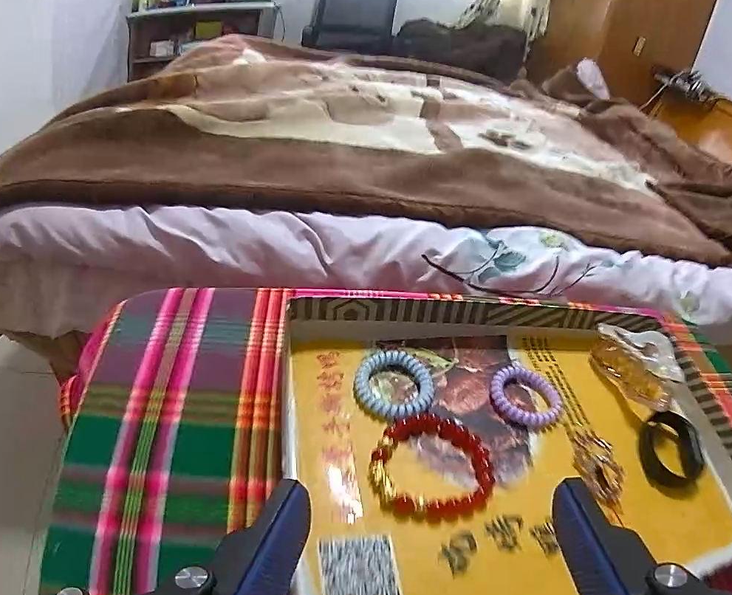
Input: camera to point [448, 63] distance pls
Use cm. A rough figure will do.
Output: approximately 208 cm
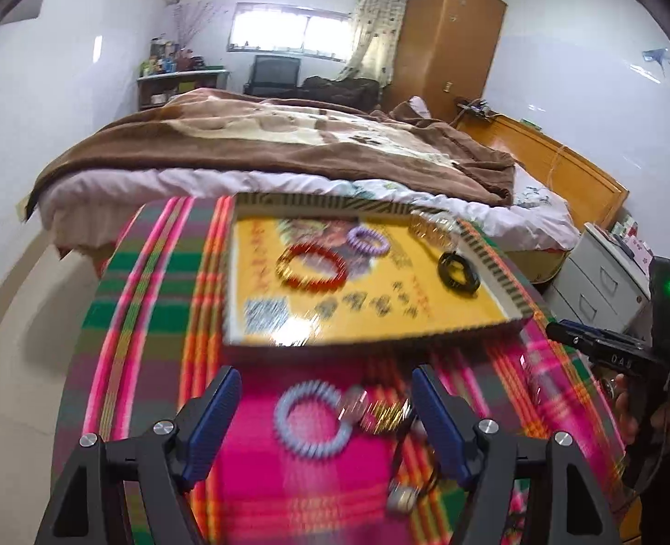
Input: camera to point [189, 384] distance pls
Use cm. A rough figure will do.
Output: approximately 17 cm
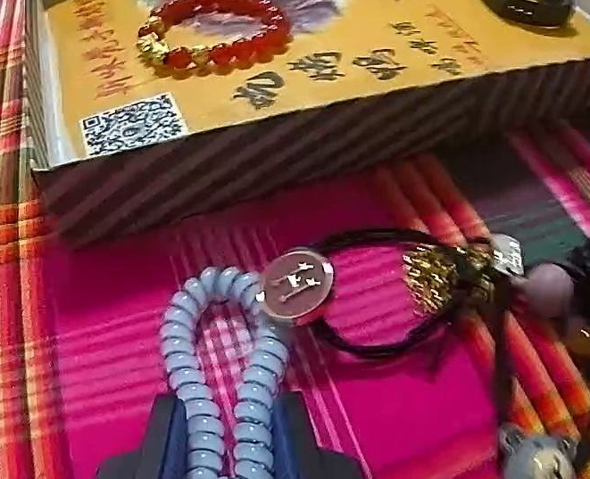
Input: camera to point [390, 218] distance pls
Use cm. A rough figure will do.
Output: approximately 18 cm
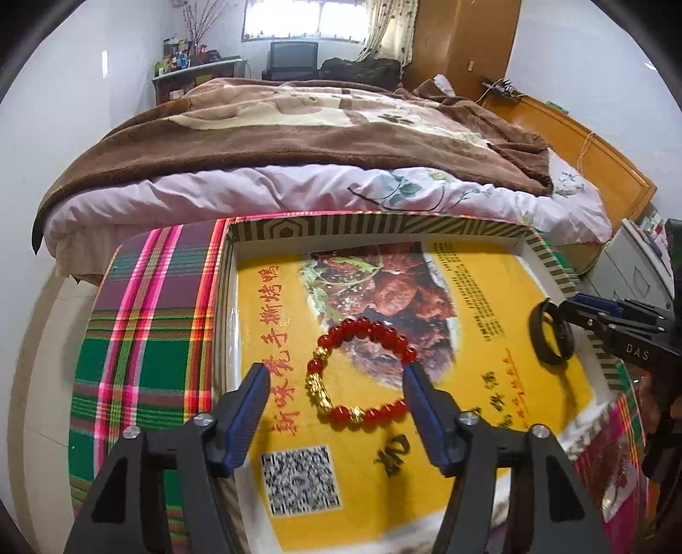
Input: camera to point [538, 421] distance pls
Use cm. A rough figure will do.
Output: approximately 14 cm
